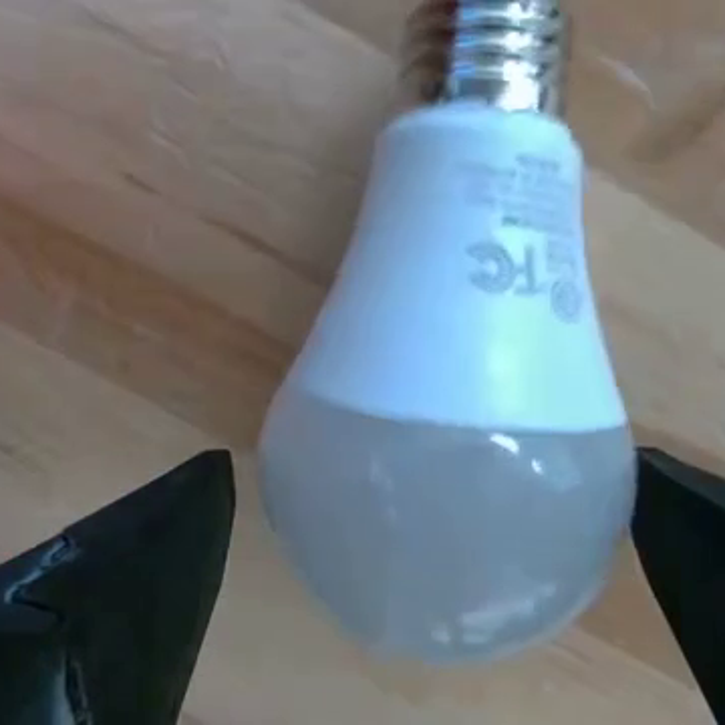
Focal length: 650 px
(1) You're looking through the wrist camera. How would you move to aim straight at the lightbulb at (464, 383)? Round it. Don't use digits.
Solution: Right: zero centimetres, up: two centimetres
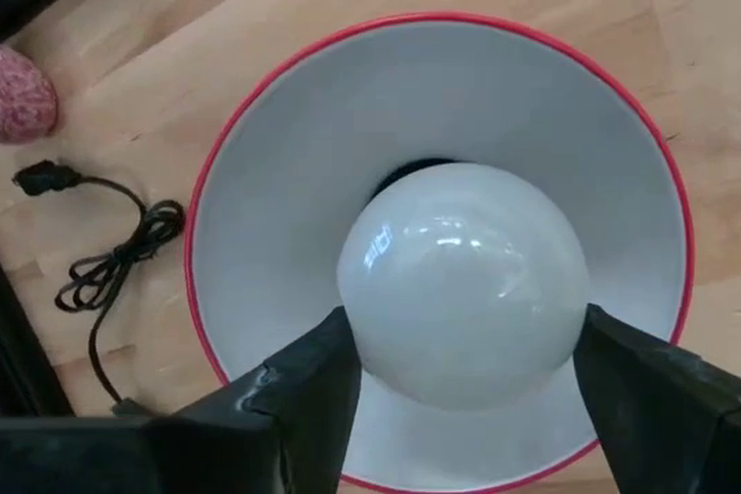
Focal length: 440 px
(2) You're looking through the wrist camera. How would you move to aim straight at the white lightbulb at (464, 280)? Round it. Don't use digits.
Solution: Left: zero centimetres, up: two centimetres
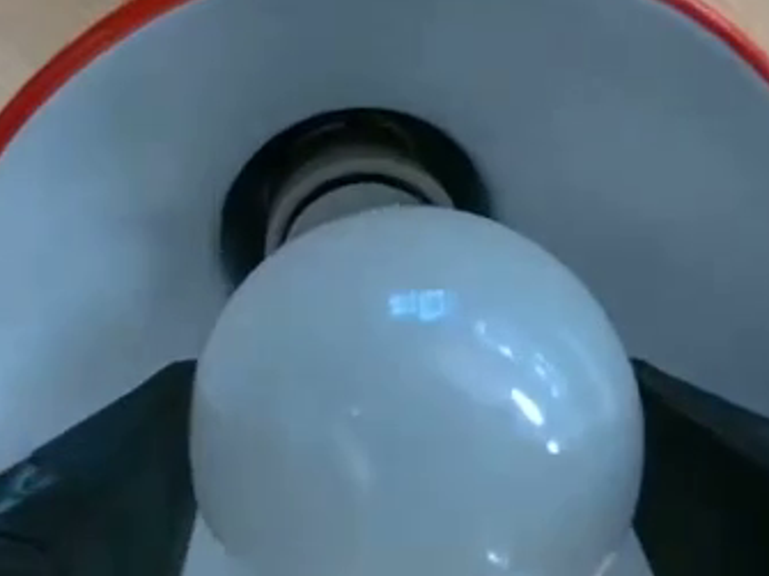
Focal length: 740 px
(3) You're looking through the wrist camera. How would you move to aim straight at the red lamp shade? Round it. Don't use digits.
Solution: Right: five centimetres, up: three centimetres
